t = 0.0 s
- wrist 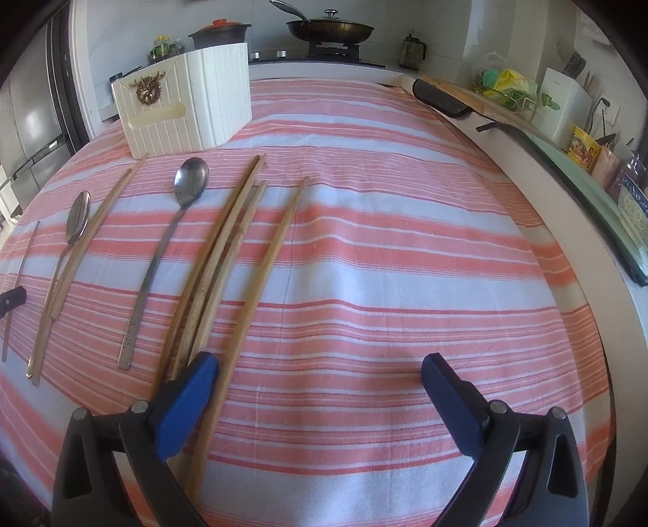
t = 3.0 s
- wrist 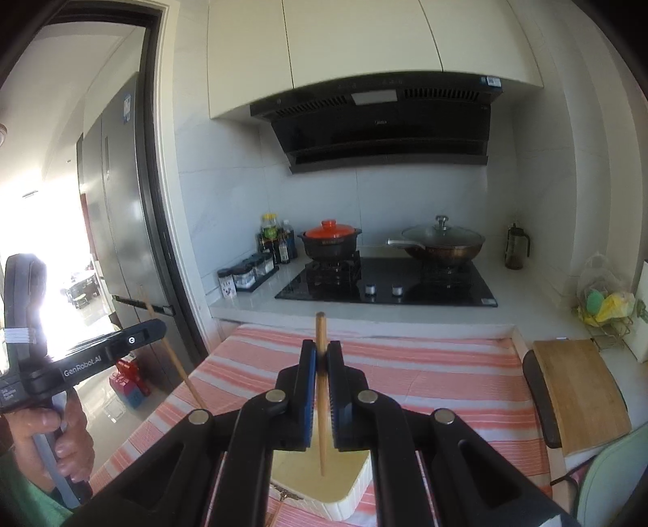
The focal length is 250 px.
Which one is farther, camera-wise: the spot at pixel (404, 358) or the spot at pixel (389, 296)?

The spot at pixel (389, 296) is further.

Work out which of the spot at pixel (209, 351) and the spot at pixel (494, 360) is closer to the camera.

It looks like the spot at pixel (494, 360) is nearer.

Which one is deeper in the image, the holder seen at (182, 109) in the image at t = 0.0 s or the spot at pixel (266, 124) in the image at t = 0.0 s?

I think the spot at pixel (266, 124) in the image at t = 0.0 s.

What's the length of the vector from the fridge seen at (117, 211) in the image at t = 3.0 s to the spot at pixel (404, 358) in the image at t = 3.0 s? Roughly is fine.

Roughly 51 inches in a straight line.

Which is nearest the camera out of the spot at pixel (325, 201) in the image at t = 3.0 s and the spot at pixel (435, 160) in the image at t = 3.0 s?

The spot at pixel (435, 160) in the image at t = 3.0 s, it seems.

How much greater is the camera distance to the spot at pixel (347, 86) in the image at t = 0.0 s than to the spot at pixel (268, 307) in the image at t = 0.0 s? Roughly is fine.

Roughly 13 inches farther from the camera.

